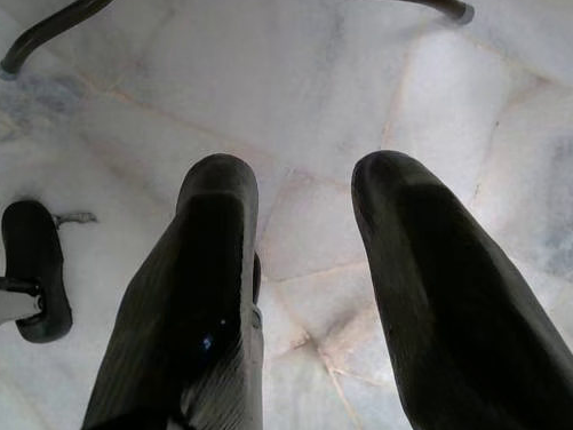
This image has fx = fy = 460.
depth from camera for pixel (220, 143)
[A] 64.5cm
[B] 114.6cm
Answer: [A]
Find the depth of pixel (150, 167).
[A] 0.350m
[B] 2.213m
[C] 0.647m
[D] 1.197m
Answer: [C]
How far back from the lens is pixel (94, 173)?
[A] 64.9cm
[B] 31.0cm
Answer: [A]
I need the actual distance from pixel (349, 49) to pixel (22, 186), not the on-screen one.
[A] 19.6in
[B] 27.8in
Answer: [A]
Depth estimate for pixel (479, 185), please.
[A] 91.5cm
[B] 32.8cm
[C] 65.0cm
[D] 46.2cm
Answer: [C]
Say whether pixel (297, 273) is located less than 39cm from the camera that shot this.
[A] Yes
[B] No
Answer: [B]
